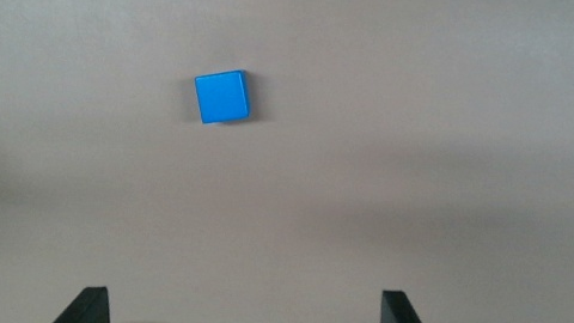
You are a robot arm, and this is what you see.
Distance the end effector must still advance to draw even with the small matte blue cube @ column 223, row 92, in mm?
327
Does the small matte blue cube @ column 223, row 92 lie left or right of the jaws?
left
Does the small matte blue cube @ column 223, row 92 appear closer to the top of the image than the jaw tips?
yes
